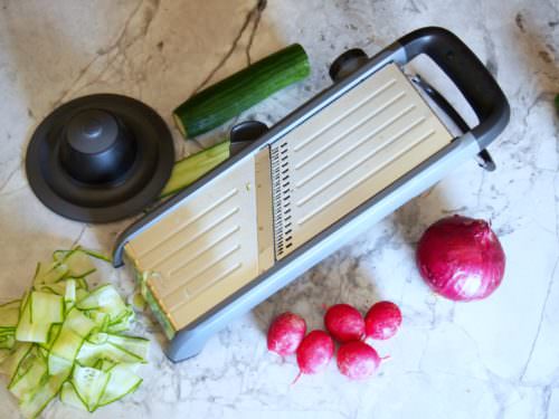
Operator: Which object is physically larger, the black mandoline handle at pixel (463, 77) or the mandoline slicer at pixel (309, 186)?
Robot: mandoline slicer
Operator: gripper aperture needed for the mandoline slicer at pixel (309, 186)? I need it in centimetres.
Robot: 11.6
